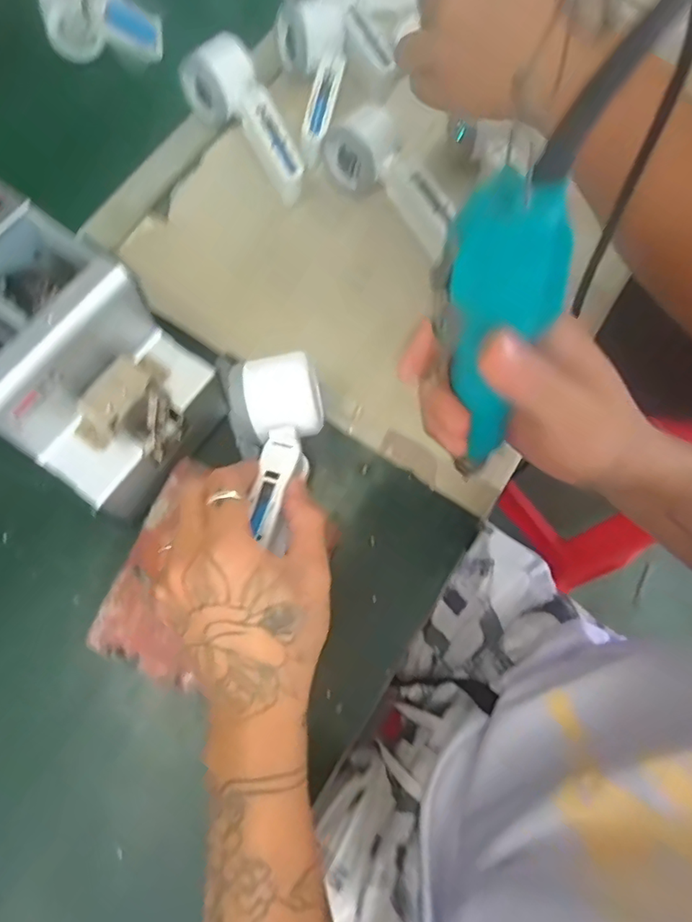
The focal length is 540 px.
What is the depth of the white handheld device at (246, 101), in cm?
49.9
